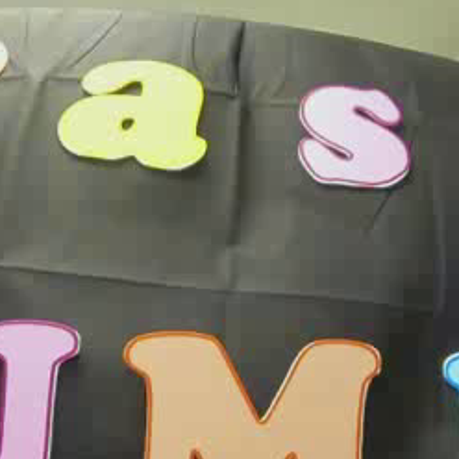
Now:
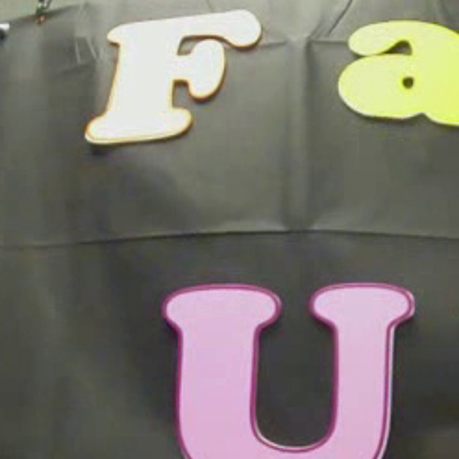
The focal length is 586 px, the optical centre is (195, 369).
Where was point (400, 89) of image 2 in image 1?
[117, 130]
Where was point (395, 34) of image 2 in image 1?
[130, 73]
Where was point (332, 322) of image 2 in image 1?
[3, 357]
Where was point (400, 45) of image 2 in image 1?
[132, 85]
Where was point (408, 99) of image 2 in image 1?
[122, 140]
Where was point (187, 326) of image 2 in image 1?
out of view
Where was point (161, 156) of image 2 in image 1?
out of view
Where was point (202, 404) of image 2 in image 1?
out of view
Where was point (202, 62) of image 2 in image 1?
out of view
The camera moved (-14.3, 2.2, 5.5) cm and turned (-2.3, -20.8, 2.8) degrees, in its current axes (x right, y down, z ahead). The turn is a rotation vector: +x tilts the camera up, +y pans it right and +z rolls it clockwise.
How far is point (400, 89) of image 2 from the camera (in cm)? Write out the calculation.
Match in image 1: (117, 130)
Lens distortion: too large to triangulate
Depth by eye ≈ 74.8 cm
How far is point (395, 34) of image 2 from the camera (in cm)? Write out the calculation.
Match in image 1: (130, 73)
Lens distortion: too large to triangulate
Depth by eye ≈ 77.1 cm
